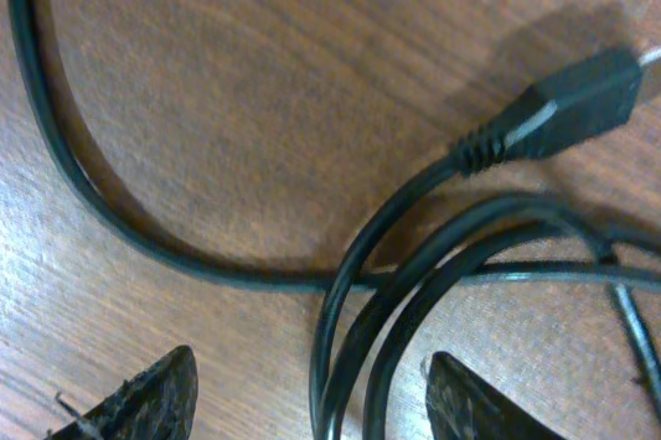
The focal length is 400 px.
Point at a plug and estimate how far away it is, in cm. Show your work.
Location: (579, 103)
Edges: (554, 74), (583, 140)
Size in pixels = √((583 − 554)² + (140 − 74)²) = 72 px
True size ≈ 1.9 cm
Distance = focal length × true size / size in pixels = 400 × 1.9 / 72 = 10.6 cm
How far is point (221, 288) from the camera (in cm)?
12.7
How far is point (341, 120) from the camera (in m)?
0.116
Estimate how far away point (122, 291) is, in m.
0.130
